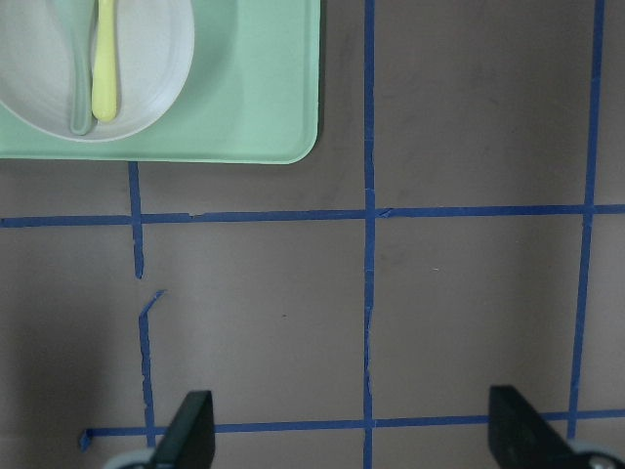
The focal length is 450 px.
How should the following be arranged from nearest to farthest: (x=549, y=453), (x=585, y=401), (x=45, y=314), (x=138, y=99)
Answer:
(x=549, y=453) < (x=138, y=99) < (x=45, y=314) < (x=585, y=401)

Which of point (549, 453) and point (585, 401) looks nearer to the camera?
point (549, 453)

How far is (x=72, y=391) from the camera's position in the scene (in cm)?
49.8

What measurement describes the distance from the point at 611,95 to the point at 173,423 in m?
0.54

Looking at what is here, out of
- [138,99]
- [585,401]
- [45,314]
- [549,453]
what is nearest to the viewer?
[549,453]

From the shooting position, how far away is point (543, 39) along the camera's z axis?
1.520 feet

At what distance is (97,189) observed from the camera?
46.8cm

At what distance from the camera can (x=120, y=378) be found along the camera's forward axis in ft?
1.64

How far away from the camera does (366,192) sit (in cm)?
48.0

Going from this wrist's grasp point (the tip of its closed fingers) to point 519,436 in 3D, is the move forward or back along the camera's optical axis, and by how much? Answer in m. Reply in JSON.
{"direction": "back", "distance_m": 0.036}

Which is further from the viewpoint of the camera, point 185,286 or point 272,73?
point 185,286

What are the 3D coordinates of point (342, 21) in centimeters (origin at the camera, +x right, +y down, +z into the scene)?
(2.9, -21.5, 45.3)

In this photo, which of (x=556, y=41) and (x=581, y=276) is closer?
(x=556, y=41)

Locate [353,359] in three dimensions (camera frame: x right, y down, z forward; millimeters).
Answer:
(44, 137, 506)

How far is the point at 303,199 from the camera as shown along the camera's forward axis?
0.48 metres

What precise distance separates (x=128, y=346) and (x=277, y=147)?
27.0 cm

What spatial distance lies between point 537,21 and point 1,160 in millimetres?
566

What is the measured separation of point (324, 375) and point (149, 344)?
0.640ft

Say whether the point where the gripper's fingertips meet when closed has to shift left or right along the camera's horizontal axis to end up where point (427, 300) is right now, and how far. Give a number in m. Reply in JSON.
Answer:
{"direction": "right", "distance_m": 0.113}

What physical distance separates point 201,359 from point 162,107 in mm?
269

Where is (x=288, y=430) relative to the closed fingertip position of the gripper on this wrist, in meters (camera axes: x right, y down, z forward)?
(-0.041, 0.163, 0.355)

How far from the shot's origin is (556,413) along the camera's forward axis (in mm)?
525

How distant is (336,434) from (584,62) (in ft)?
1.58

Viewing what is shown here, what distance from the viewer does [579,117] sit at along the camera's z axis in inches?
18.77

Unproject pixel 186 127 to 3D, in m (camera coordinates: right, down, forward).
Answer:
(-0.130, -0.110, 0.461)

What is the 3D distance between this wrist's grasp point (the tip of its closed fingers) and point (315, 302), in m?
0.33

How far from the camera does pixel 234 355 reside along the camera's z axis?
1.639 feet
